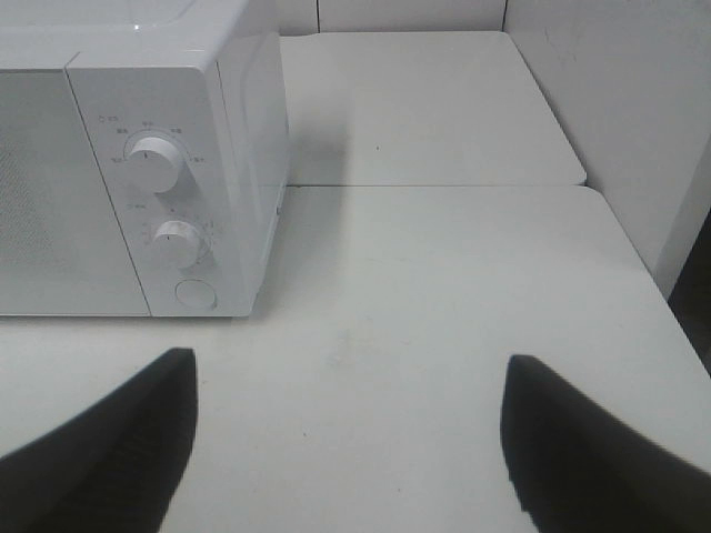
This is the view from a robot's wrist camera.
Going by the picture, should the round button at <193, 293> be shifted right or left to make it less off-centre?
right

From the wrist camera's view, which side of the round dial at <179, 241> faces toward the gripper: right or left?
right

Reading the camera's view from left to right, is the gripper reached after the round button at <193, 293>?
yes

